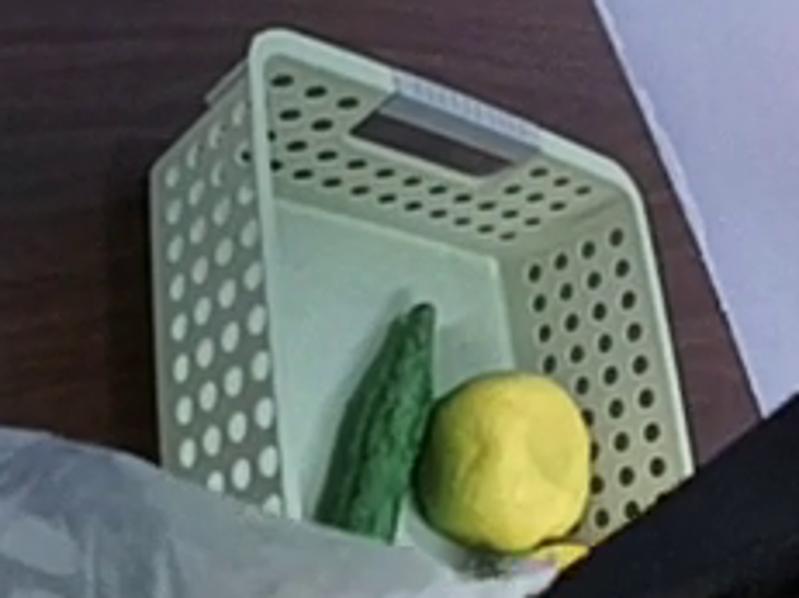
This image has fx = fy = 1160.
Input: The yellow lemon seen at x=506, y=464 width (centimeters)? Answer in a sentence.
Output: The yellow lemon seen at x=506, y=464 has a width of 6.7 centimeters.
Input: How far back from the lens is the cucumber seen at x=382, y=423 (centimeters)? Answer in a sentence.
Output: Looking through the camera, the cucumber seen at x=382, y=423 is about 44.2 centimeters away.
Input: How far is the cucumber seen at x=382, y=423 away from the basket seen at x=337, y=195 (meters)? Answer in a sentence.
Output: A string stretched from the cucumber seen at x=382, y=423 to the basket seen at x=337, y=195 would measure 0.098 meters.
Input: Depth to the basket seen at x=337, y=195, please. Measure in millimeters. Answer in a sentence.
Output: The basket seen at x=337, y=195 has a depth from the camera of 470 millimeters.
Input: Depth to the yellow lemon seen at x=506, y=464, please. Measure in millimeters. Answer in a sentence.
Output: Measured from the camera, the yellow lemon seen at x=506, y=464 is 439 millimeters away.
